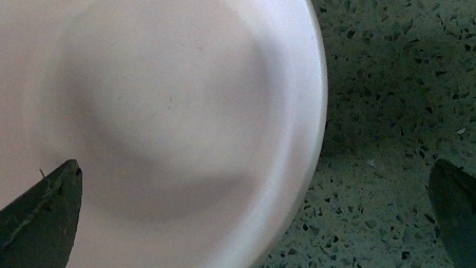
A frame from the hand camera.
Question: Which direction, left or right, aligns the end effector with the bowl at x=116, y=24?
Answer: Should be left.

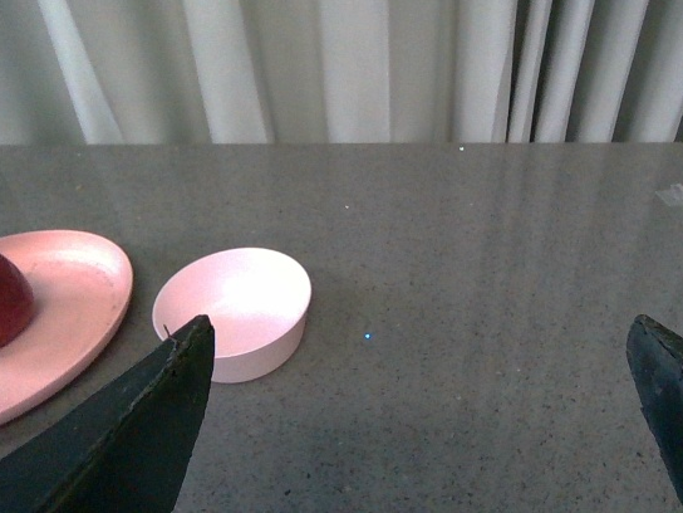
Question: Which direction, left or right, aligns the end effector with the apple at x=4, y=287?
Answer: Should be left.

